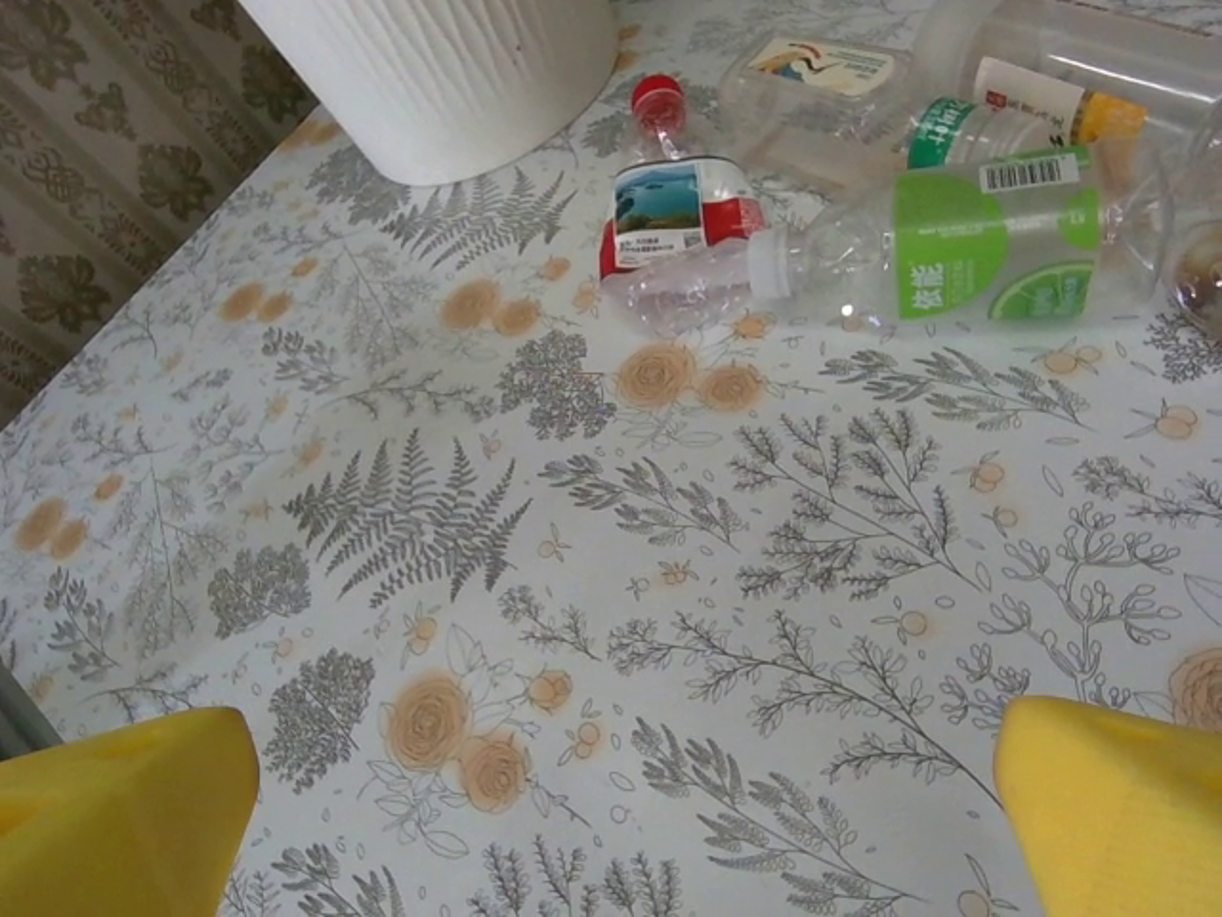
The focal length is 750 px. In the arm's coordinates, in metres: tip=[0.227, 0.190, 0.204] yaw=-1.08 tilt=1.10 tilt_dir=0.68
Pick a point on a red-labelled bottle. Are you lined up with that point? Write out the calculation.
Red-labelled bottle: at (684, 199)
Going straight down, the gripper lands at: (825, 895)
Gap right in the image ≈ -0.011 m
Gap up in the image ≈ 0.311 m
Image right, in the arm's axes = (cos(yaw), sin(yaw)) = (cos(-1.08), sin(-1.08)) = (0.471, -0.882)
Image up, in the arm's axes = (-sin(yaw), cos(yaw)) = (0.882, 0.471)
Move = gap right × image right + gap up × image up = -0.011 × (0.471, -0.882) + 0.311 × (0.882, 0.471) = (0.269, 0.156) m
Target = tip + move = (0.227, 0.190) + (0.269, 0.156) = (0.496, 0.346) m
Distance to move = √(0.269² + 0.156²) = 0.311 m
Lined up (within 0.02 m)? 0.311 ≥ 0.02, so no
